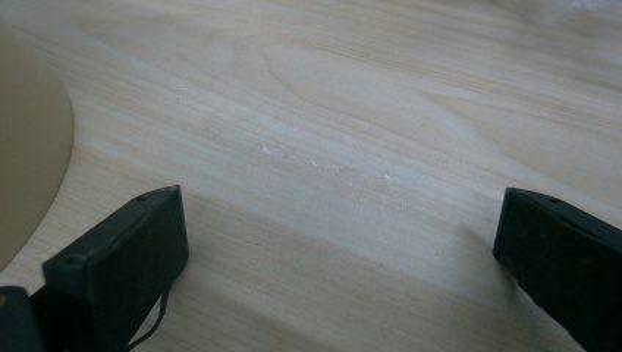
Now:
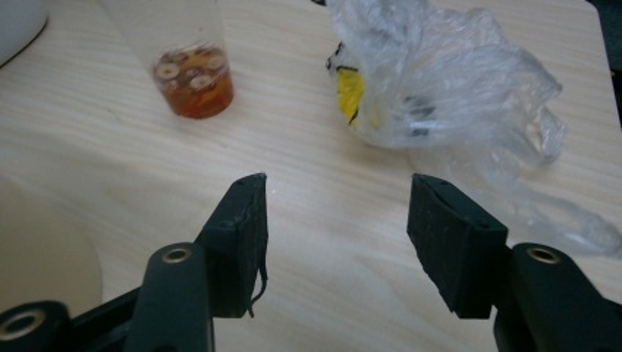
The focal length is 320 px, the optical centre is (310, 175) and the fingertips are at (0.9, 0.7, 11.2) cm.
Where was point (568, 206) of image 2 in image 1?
out of view
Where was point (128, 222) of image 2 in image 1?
[108, 57]
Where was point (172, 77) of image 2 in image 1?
out of view
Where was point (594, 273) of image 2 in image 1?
out of view
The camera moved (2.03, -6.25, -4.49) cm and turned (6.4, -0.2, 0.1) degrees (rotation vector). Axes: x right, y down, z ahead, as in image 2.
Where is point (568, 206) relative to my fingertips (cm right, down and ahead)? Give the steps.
Same point in image 1: out of view, so can't triangulate
Depth ≈ 19.0 cm
Right of the camera ≈ 15.5 cm
Down from the camera ≈ 1.8 cm
From the fingertips = (right, down, depth) − fingertips = (15.5, 1.8, 19.0) − (0.9, 0.7, 11.2) = (14.6, 1.1, 7.8) cm
Between the fingers? no
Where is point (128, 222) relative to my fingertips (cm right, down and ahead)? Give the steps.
Same point in image 1: (108, 57)
Lens distortion: small
With the camera's turn undone = (108, 57) rotated by (-6.4, 0.2, -0.1) degrees = (116, 97)
Parallax in y = 97 − 222 = -125 px
Pixels from centre = 97 − 175 = -78 px
Depth = (focal length × move down − pixels from centre × move ahead) ÷ parallax = (320 × (-6.25) − (-78) × (-4.49)) ÷ (-125) = (-2000 − 350.22) ÷ (-125) = -2350.22 ÷ (-125) = 18.8 cm
Right of the camera = (x − centre x) × depth ÷ focal length = (128 − 310) × 18.8 ÷ 320 = -10.7 cm
Down from the camera = (y − centre y) × depth ÷ focal length = (222 − 175) × 18.8 ÷ 320 = 2.8 cm
From the fingertips = (right, down, depth) − fingertips = (-10.7, 2.8, 18.8) − (0.9, 0.7, 11.2) = (-11.6, 2.1, 7.6) cm
Between the fingers? no
